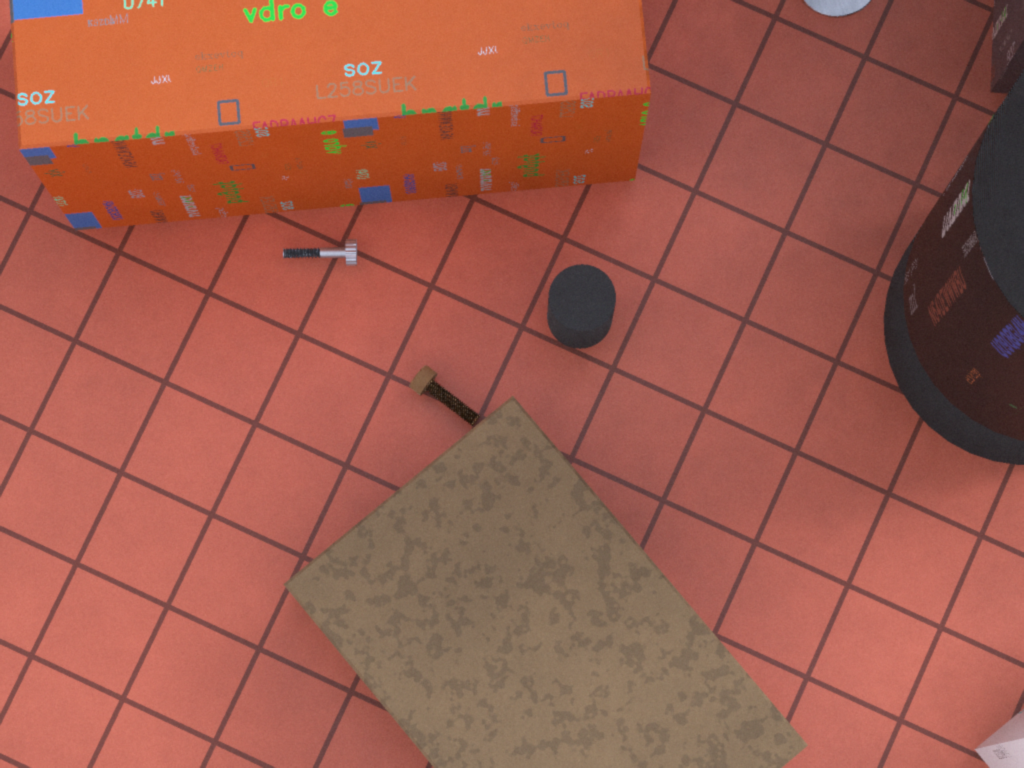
Query: What is the depth value of the bolt at pixel column 441, row 394 in mm?
Result: 759 millimeters, roughly.
Query: Jaw opening for the cap at pixel column 581, row 306 in mm?
Result: Approximately 17 millimeters.
Query: Estimate depth: the box at pixel column 531, row 623. [mm]
Result: About 719 millimeters.
Query: What's the camera's distance to the cap at pixel column 581, row 306 in mm?
Result: Its depth is about 741 millimeters.
